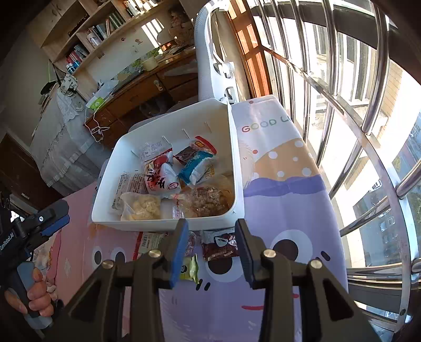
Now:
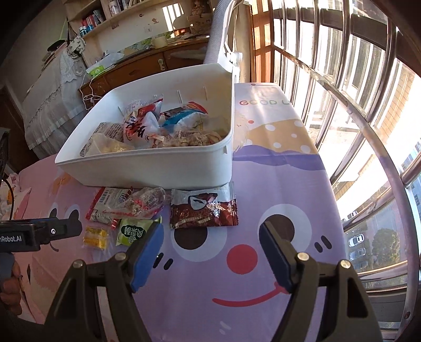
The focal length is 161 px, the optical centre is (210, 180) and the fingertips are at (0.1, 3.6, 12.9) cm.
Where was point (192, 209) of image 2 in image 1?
[218, 247]
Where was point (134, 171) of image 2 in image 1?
[167, 226]
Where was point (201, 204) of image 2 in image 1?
[224, 242]
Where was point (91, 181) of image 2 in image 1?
[129, 229]
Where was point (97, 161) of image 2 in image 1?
[134, 224]
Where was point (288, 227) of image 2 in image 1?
[292, 248]
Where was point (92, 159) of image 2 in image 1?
[129, 223]
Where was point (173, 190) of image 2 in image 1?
[201, 231]
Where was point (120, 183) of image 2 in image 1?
[156, 230]
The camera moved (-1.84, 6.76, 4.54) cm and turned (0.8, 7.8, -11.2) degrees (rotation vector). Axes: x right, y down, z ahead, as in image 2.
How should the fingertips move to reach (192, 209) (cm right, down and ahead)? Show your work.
Same point in image 1: (218, 247)
Lens distortion: too large to triangulate
Depth ≈ 18.1 cm
Right of the camera = (x − centre x) × depth / focal length = (192 − 210) × 18.1 / 161 = -2.0 cm
Down from the camera = (y − centre y) × depth / focal length = (209 − 180) × 18.1 / 161 = 3.3 cm
From the fingertips = (right, down, depth) − fingertips = (-2.0, 3.3, 18.1) − (0.1, 3.6, 12.9) = (-2.1, -0.3, 5.2) cm
Would the fingertips close on that exact spot? no
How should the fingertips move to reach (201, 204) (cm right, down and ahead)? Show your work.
Same point in image 1: (224, 242)
Lens distortion: too large to triangulate
Depth ≈ 18.1 cm
Right of the camera = (x − centre x) × depth / focal length = (201 − 210) × 18.1 / 161 = -1.0 cm
Down from the camera = (y − centre y) × depth / focal length = (204 − 180) × 18.1 / 161 = 2.7 cm
From the fingertips = (right, down, depth) − fingertips = (-1.0, 2.7, 18.1) − (0.1, 3.6, 12.9) = (-1.1, -0.9, 5.2) cm
Would the fingertips close on that exact spot? no
